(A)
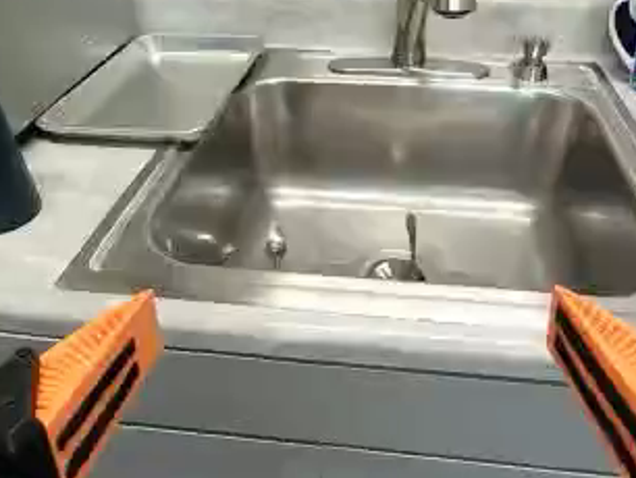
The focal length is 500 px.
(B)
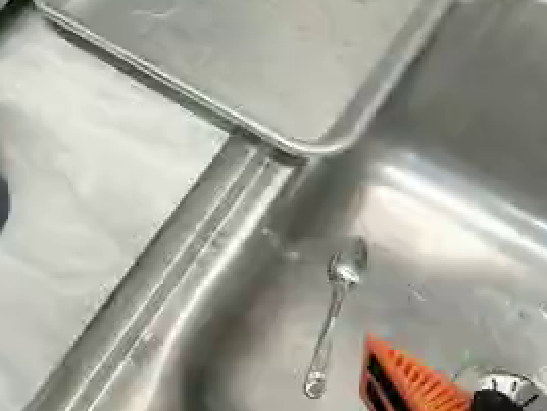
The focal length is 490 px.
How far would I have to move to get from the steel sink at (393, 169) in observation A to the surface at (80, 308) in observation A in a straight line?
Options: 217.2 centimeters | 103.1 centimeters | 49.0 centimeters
49.0 centimeters
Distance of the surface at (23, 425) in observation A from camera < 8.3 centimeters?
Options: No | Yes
No
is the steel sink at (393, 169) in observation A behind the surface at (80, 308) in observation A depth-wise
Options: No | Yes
Yes
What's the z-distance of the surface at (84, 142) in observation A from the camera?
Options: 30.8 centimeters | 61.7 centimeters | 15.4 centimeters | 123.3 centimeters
61.7 centimeters
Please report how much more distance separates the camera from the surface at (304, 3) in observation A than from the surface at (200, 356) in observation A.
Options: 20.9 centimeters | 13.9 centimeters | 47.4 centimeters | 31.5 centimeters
31.5 centimeters
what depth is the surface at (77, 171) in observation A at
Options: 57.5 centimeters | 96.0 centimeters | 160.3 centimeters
57.5 centimeters
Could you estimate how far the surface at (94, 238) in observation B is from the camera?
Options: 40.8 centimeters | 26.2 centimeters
26.2 centimeters
